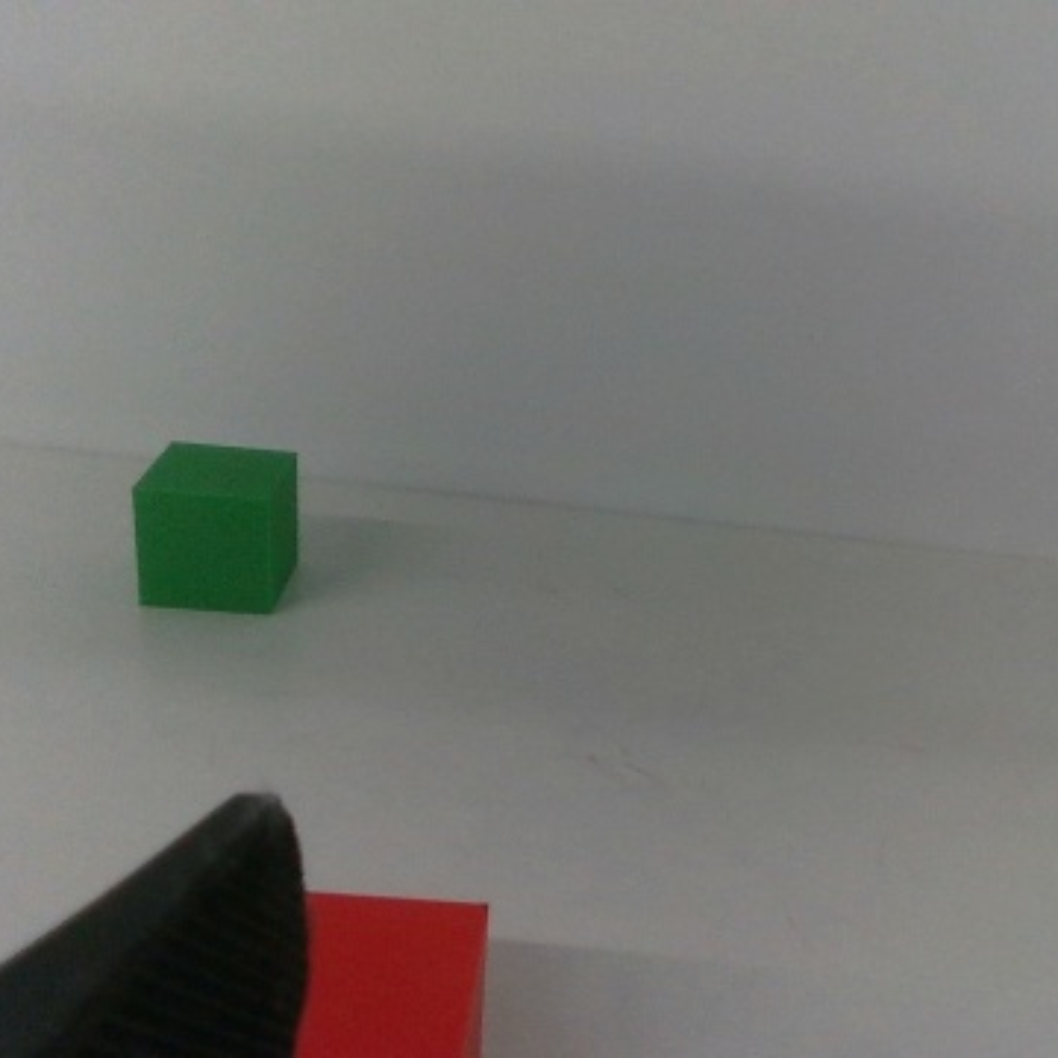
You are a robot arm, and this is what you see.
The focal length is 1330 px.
> Suppose the image is a map with north at the bottom. Is the red cube at x=398, y=974 north of the green cube at x=218, y=527?
Yes
> If a cord tied at the lens exactly reached the red cube at x=398, y=974, would it be too short for the green cube at x=218, y=527?
Yes
> If the gripper were directly over the green cube at x=218, y=527 but should be over the red cube at x=398, y=974, which way should it shift to correct the error, left or right?
Right
